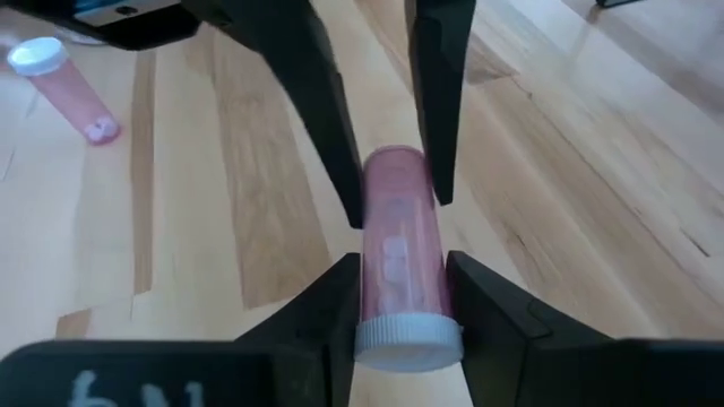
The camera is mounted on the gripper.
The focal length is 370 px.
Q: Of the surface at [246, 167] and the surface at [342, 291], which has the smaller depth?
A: surface at [342, 291]
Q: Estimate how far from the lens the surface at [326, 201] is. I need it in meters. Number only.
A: 0.210
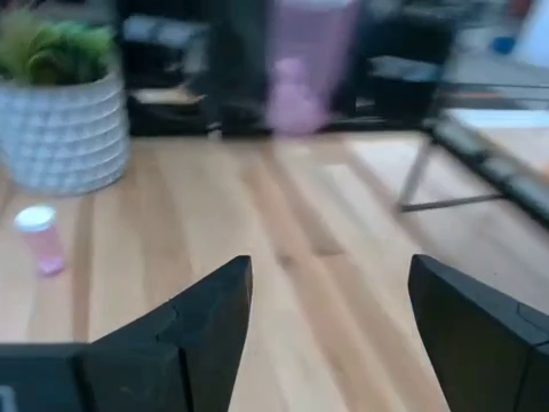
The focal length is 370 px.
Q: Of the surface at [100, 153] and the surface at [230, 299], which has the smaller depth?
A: surface at [230, 299]
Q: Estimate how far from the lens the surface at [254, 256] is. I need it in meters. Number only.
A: 0.397
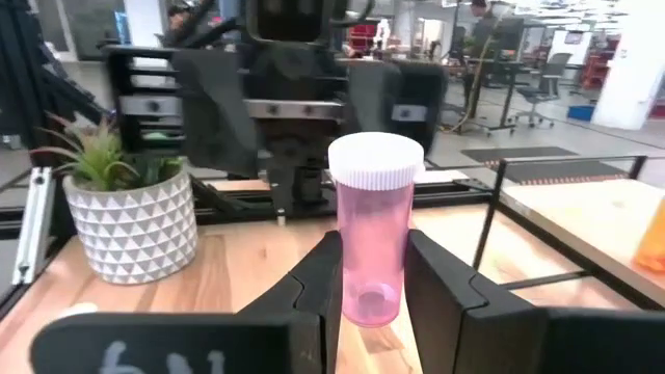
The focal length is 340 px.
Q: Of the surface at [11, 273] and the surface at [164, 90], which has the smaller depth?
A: surface at [164, 90]
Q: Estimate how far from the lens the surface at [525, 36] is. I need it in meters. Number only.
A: 4.655
